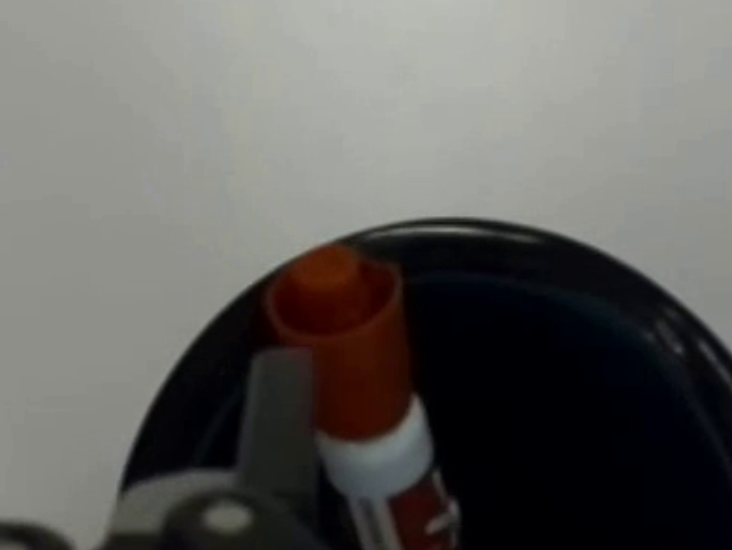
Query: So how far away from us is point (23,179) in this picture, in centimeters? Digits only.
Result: 29.4
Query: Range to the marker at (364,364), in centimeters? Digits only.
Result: 19.0
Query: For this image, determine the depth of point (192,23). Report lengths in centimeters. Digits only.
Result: 30.5
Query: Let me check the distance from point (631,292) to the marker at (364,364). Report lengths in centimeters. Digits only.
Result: 4.5
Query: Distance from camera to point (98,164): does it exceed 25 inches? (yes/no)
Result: no
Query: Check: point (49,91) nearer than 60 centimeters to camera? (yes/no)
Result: yes
